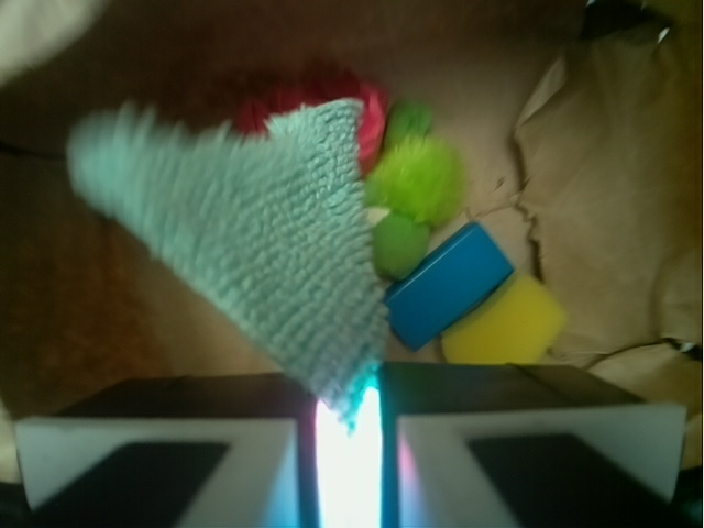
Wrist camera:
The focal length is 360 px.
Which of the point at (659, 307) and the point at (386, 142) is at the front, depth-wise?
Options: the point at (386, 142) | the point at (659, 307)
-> the point at (386, 142)
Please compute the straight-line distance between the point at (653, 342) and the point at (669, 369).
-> 14 mm
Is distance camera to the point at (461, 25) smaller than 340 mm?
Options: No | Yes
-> Yes
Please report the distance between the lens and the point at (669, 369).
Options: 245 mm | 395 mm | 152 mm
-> 152 mm
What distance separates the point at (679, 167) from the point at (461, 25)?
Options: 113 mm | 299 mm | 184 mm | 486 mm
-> 113 mm
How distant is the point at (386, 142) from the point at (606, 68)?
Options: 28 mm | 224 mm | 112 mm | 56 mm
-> 112 mm
